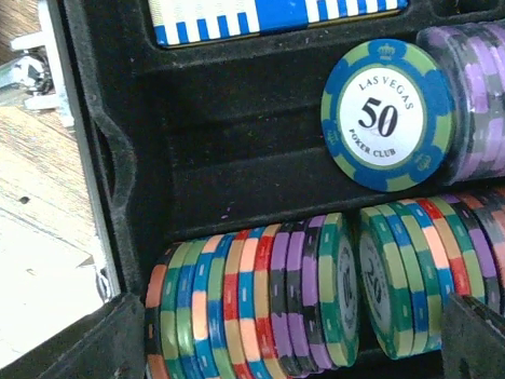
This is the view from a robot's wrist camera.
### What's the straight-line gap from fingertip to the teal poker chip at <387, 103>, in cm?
5.7 cm

